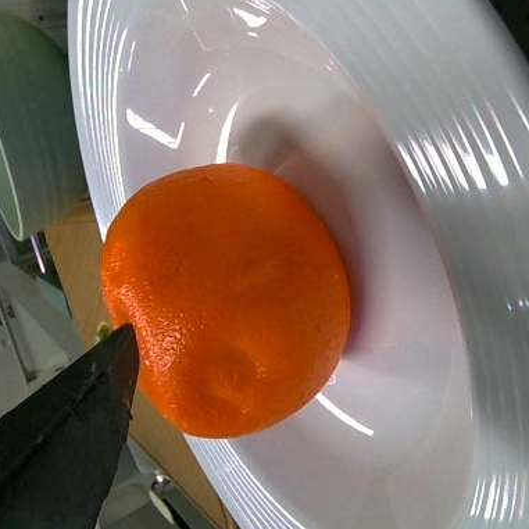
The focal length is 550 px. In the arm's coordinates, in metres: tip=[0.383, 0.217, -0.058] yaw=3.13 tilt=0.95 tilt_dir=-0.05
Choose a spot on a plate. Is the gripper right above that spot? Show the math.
Plate: at (308, 65)
Going straight down, the gripper lands at: (378, 325)
Error right in the picture ≈ -0.048 m
Error up in the picture ≈ 0.036 m
Picture right, in the arm's axes = (cos(yaw), sin(yaw)) = (cos(3.13), sin(3.13)) = (-1.000, 0.012)
Picture up, in the arm's axes = (-sin(yaw), cos(yaw)) = (-0.012, -1.000)
Move = error right × picture right + error up × picture up = -0.048 × (-1.000, 0.012) + 0.036 × (-0.012, -1.000) = (0.048, -0.037) m
Target = tip + move = (0.383, 0.217) + (0.048, -0.037) = (0.431, 0.180) m
Distance to move = √(0.048² + (-0.037)²) = 0.061 m
Lined up (within 0.02 m)? 0.061 ≥ 0.02, so no
